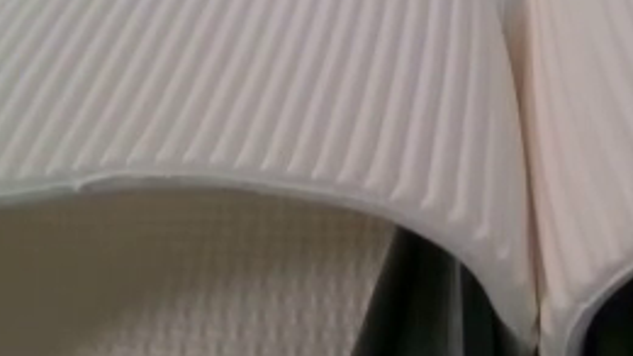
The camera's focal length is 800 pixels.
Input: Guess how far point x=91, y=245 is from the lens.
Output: roughly 0.14 meters
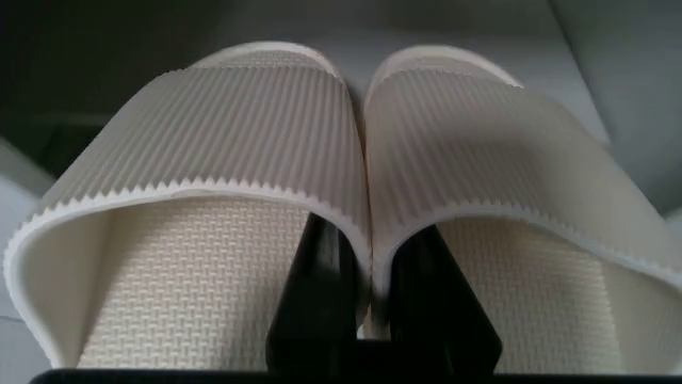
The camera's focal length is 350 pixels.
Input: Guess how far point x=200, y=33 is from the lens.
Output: roughly 0.23 meters
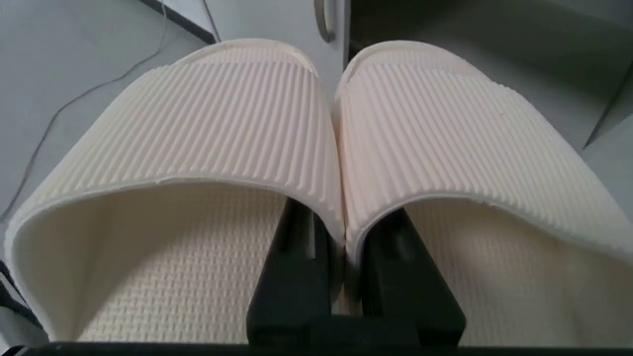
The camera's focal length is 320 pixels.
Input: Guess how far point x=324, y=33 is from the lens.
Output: roughly 0.39 meters
